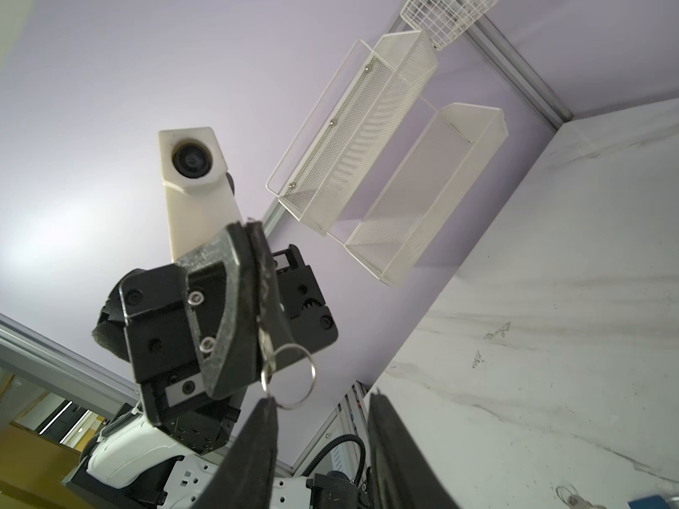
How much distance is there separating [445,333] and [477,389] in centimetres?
12.6

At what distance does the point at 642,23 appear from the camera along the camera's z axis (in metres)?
0.43

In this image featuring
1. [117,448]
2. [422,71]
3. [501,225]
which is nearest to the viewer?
[117,448]

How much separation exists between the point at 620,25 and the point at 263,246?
65.2 cm

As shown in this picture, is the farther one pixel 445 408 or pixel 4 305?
pixel 4 305

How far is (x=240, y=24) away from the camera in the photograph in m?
0.50

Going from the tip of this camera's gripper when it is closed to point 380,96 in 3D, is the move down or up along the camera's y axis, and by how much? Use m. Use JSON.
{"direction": "up", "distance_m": 0.269}

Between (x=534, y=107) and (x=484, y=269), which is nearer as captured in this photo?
(x=484, y=269)

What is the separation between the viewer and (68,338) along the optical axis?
22.59 inches

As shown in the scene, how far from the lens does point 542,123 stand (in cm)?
65.8

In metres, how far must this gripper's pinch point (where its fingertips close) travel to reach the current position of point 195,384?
0.08

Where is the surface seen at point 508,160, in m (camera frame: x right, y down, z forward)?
(0.373, -0.198, 0.659)

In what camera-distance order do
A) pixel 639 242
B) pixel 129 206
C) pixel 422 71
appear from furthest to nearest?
pixel 129 206 > pixel 422 71 > pixel 639 242

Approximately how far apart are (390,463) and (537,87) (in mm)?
777

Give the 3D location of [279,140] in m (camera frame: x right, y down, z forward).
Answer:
(-0.121, -0.215, 0.557)

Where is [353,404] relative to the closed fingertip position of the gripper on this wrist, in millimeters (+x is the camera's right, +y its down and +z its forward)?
(38, 283, 595)

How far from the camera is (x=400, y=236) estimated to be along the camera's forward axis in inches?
24.16

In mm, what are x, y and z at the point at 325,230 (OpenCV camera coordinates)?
(-26, -40, 492)

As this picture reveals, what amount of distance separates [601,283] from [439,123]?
36.7 centimetres

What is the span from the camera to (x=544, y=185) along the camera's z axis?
57.1 centimetres

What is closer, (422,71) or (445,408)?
(422,71)

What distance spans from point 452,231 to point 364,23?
44.0 centimetres

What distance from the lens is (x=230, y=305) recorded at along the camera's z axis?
95 millimetres

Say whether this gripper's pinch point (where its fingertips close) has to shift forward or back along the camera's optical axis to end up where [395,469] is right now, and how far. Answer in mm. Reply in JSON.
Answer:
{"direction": "back", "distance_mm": 30}

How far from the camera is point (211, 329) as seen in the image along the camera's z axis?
126 millimetres

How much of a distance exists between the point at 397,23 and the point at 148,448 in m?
0.72

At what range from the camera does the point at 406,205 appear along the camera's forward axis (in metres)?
0.61
